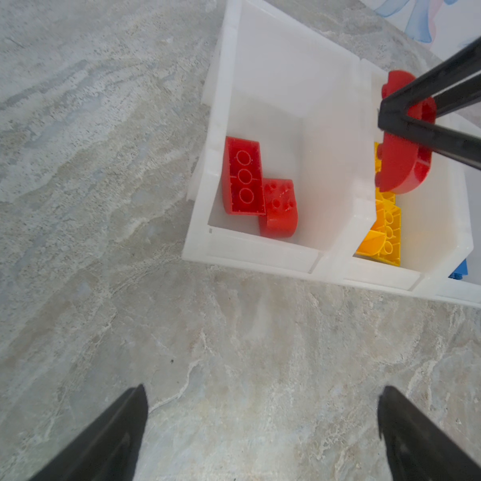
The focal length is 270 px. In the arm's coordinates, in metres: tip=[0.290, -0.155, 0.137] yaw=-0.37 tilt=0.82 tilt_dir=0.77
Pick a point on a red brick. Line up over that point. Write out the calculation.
Red brick: pixel (403, 162)
Spot straight below the gripper: (190, 360)
Gap right in the image ≈ 0.101 m
Gap up in the image ≈ 0.114 m
Image right, in the arm's axes = (cos(yaw), sin(yaw)) = (cos(-0.37), sin(-0.37)) = (0.932, -0.362)
Image up, in the arm's axes = (-sin(yaw), cos(yaw)) = (0.362, 0.932)
Move = gap right × image right + gap up × image up = 0.101 × (0.932, -0.362) + 0.114 × (0.362, 0.932) = (0.135, 0.070) m
Target = tip + move = (0.290, -0.155) + (0.135, 0.070) = (0.425, -0.085) m
Distance to move = √(0.135² + 0.070²) = 0.152 m
Already lined up (within 0.02 m)? 0.152 ≥ 0.02, so no
